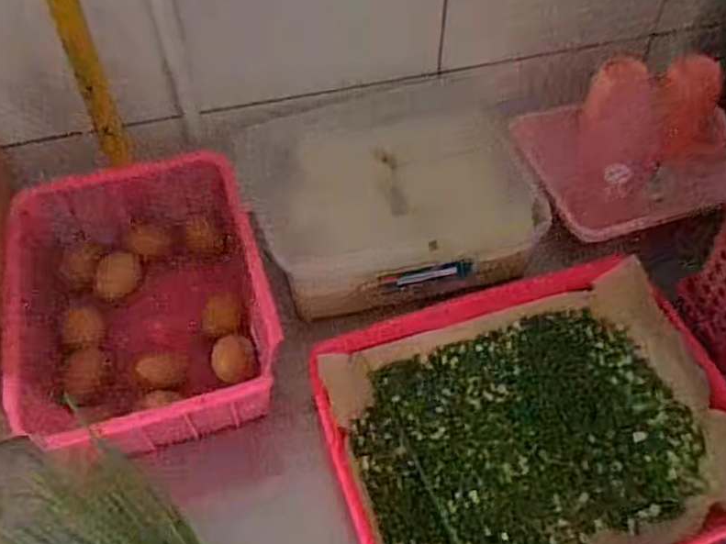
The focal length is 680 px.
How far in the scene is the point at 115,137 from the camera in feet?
2.278

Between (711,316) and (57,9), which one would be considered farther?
(711,316)

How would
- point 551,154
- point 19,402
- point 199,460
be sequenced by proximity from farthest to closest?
1. point 551,154
2. point 199,460
3. point 19,402

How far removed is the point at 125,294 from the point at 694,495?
58.1cm

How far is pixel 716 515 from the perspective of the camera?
1.926 ft

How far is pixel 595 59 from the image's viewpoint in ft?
2.539

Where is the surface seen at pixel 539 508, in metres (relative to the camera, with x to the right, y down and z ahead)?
(0.155, 0.209, 0.601)

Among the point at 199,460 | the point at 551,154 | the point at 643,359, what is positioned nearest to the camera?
the point at 199,460

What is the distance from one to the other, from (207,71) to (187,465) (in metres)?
0.417

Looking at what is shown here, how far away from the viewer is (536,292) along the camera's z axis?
730 mm

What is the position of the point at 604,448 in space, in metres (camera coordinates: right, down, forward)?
(0.225, 0.164, 0.633)

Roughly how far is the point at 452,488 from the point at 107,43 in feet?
1.747

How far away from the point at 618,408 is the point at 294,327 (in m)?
0.320

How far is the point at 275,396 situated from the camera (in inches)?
24.94

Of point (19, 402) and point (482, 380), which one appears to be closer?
point (19, 402)

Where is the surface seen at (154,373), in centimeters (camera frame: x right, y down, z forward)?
(-19.3, 9.4, 63.5)

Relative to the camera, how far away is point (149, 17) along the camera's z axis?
673 millimetres

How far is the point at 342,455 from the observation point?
61.8cm

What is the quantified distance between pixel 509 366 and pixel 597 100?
0.336 meters

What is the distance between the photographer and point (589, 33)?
0.807 metres

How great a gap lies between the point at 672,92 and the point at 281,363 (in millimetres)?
512

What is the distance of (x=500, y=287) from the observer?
0.728m
